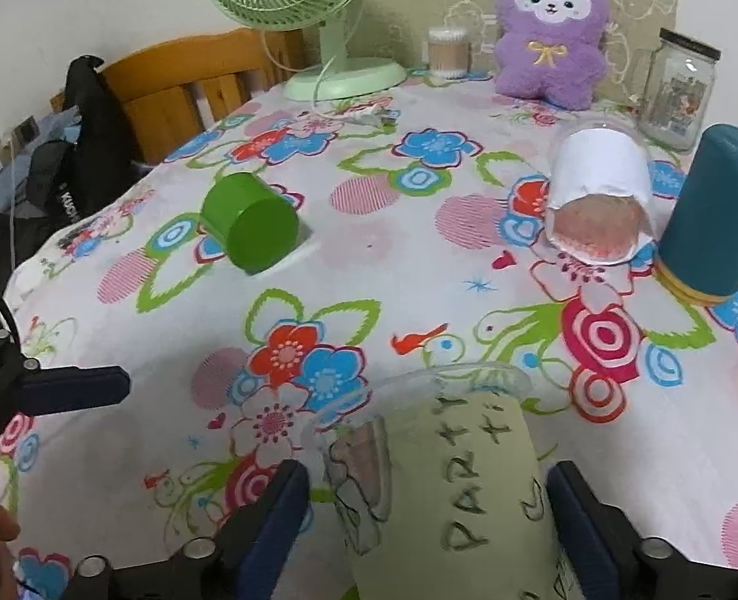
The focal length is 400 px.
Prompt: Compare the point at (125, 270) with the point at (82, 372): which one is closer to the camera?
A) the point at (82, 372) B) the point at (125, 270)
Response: A) the point at (82, 372)

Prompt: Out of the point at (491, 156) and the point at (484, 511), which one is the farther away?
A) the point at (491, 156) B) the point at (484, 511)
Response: A) the point at (491, 156)

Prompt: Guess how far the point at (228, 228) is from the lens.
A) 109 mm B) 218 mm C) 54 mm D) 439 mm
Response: B) 218 mm

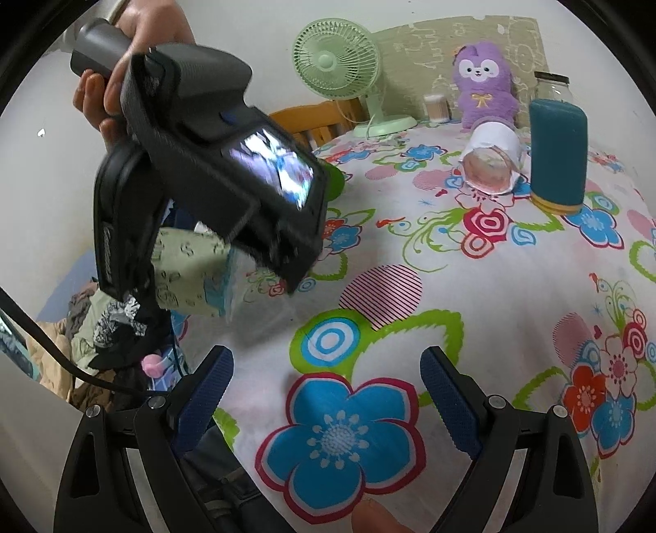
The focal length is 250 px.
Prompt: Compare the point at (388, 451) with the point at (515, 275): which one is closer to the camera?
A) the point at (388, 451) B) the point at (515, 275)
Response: A) the point at (388, 451)

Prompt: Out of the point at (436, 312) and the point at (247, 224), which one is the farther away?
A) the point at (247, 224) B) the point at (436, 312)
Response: B) the point at (436, 312)

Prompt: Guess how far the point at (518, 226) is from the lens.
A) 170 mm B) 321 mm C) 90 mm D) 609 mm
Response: A) 170 mm

